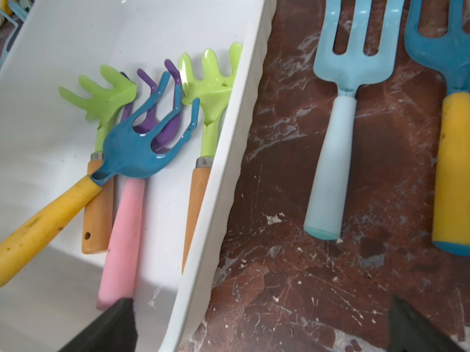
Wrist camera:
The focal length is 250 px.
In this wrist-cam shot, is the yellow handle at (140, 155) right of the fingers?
nope
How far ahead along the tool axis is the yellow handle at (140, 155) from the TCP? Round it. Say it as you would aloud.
fifteen centimetres
